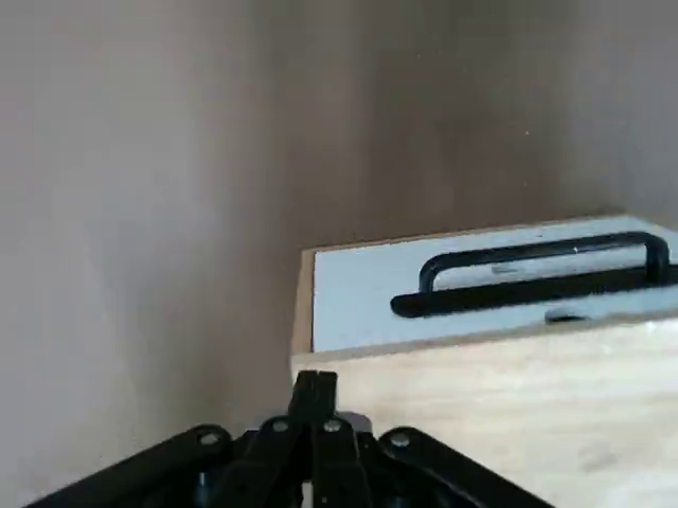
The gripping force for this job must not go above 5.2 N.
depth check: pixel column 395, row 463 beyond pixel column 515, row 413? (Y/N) N.
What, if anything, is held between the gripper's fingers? The gripper does not appear to be holding anything.
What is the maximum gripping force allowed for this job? The maximum gripping force allowed is 5.2 N.
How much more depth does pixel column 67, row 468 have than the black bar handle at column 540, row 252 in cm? 23.2 centimetres.
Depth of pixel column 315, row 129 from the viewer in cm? 38.3 centimetres.
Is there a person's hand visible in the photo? No, there is no person's hand visible.
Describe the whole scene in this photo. A black gripper points in from the bottom edge towards a light wooden box-like object on the right. The object has a white panel with a black handle on it. The surface behind is plain and grey-brown, with a slightly blurry look.
